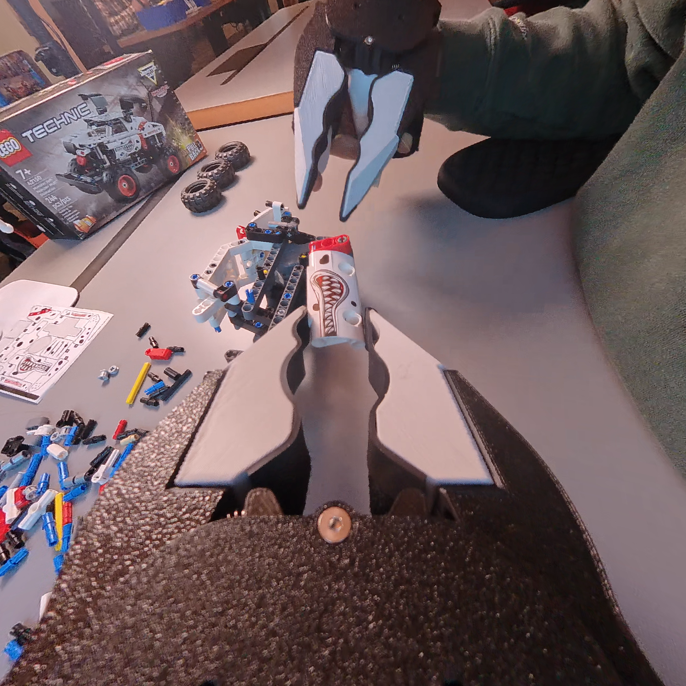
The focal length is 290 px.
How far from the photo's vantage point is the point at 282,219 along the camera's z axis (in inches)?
9.17

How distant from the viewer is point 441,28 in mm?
243

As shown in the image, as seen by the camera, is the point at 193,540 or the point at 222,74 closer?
the point at 193,540

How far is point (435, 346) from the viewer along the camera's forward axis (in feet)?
0.722

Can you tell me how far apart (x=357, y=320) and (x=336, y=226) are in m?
0.232

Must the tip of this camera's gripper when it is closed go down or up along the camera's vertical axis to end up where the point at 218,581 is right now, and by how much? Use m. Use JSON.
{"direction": "down", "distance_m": 0.052}

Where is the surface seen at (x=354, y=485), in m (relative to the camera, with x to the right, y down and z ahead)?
(0.007, 0.088, 0.177)

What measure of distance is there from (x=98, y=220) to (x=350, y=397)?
50.4 cm

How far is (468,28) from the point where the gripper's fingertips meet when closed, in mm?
291

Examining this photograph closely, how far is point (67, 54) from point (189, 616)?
0.820 metres

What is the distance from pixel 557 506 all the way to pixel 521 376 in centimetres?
15.6

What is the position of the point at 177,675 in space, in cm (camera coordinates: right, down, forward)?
(-2.1, 4.3, 3.7)

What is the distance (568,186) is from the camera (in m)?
0.272

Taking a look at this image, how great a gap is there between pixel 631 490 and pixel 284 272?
241mm

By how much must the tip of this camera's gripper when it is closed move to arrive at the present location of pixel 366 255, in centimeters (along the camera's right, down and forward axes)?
(2.4, -7.5, 14.1)

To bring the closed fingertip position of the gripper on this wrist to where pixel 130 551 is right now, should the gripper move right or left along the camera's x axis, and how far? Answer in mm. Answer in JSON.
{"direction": "left", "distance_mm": 38}

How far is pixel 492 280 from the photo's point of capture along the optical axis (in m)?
0.245

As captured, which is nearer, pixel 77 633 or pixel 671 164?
pixel 77 633

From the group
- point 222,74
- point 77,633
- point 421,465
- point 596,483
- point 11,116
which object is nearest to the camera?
point 77,633

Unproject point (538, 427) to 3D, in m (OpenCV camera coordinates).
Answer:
(0.119, 0.051, 0.175)

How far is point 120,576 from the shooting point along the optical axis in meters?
0.049

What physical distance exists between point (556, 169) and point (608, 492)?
283 millimetres

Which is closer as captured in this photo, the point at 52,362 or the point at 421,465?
the point at 421,465

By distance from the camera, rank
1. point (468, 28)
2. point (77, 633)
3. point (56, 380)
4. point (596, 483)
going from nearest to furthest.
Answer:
point (77, 633) → point (596, 483) → point (468, 28) → point (56, 380)

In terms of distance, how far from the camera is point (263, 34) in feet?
3.153

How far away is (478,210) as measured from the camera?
288 millimetres

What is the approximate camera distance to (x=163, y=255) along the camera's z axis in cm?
37.2
